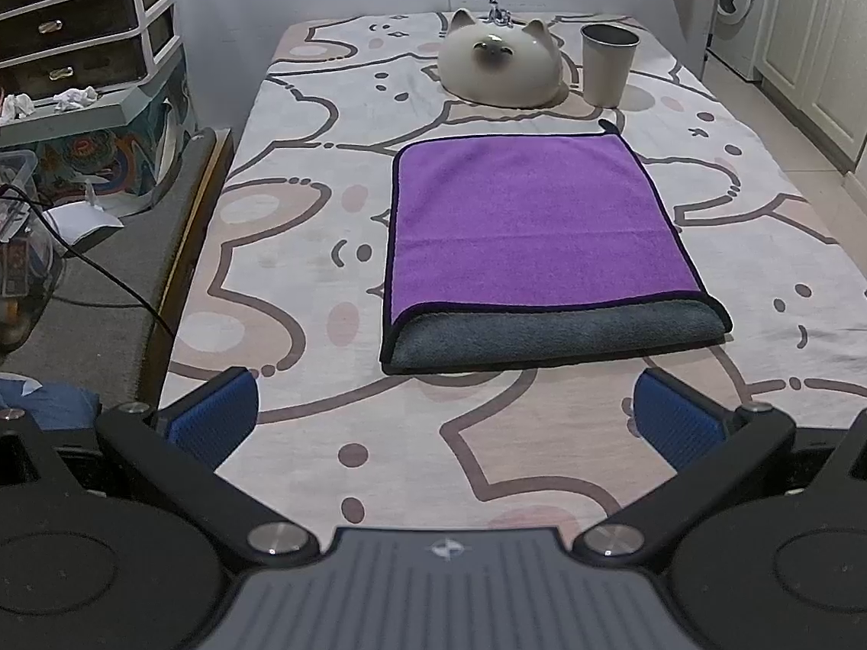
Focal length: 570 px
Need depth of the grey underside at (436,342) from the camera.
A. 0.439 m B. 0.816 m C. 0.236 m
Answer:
A. 0.439 m
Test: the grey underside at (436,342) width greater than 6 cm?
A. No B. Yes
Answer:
A. No
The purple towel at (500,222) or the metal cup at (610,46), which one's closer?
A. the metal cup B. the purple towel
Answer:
B. the purple towel
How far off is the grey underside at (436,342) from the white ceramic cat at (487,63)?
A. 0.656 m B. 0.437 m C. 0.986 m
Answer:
B. 0.437 m
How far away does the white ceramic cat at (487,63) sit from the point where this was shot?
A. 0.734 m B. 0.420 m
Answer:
A. 0.734 m
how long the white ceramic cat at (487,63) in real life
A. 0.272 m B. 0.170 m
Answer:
B. 0.170 m
